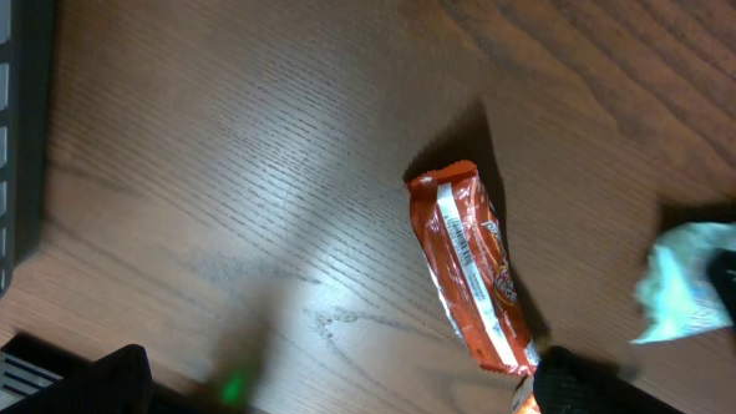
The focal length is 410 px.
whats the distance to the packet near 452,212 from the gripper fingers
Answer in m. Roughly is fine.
Roughly 0.16 metres.
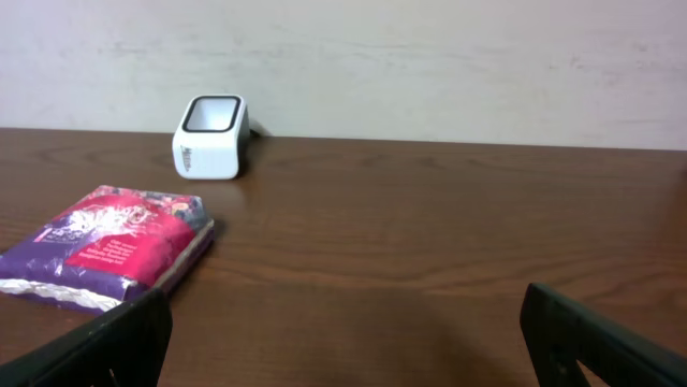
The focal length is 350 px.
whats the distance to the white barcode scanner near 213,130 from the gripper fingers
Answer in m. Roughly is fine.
Roughly 0.42 metres.
